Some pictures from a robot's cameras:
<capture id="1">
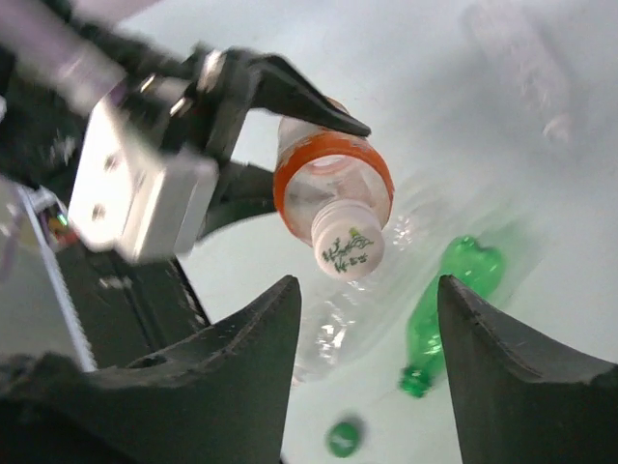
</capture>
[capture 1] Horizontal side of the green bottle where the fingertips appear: left
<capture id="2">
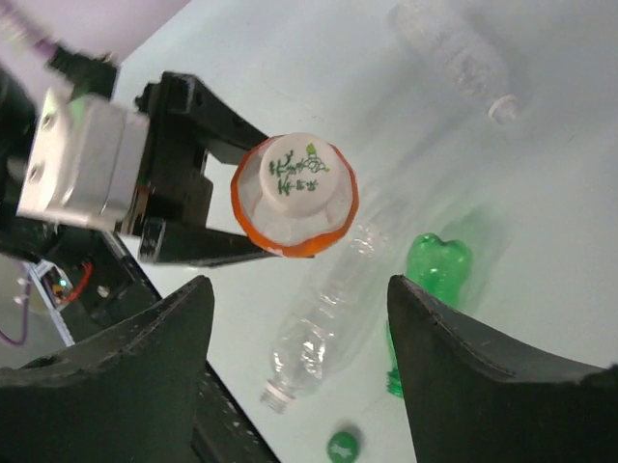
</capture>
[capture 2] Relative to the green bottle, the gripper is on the left.
